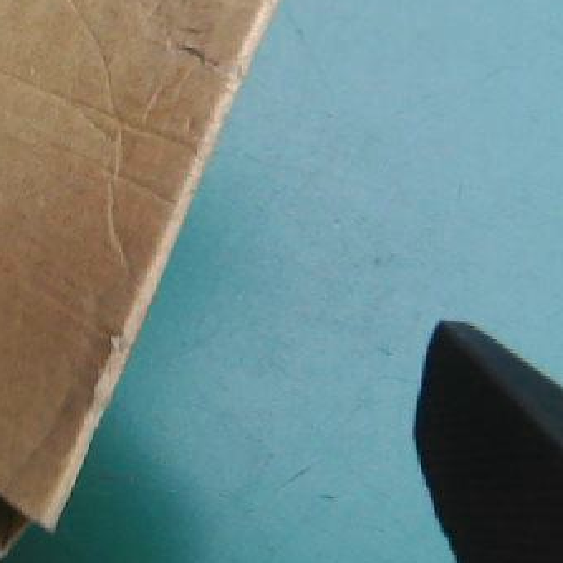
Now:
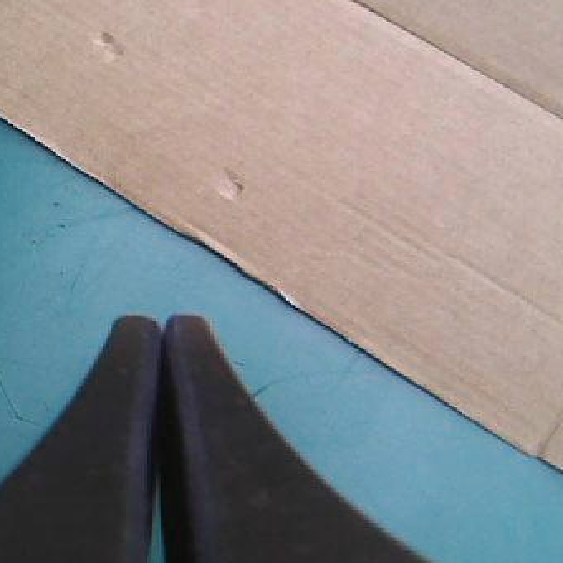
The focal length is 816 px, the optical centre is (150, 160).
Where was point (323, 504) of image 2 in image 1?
on the gripper
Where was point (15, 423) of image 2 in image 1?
out of view
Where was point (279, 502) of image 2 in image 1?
on the gripper
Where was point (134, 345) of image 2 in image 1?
on the gripper
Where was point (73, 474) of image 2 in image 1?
on the gripper
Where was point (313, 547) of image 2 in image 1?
on the gripper
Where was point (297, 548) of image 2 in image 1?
on the gripper
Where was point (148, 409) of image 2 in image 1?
on the gripper
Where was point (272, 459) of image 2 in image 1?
on the gripper
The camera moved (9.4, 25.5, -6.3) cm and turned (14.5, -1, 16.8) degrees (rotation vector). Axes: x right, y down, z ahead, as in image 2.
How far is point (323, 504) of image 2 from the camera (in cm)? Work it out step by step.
In image 1: it moves with the camera, so can't triangulate
Estimated depth ~ 7.4 cm
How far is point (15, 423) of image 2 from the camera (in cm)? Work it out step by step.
In image 1: out of view, so can't triangulate
Estimated depth ~ 27.8 cm
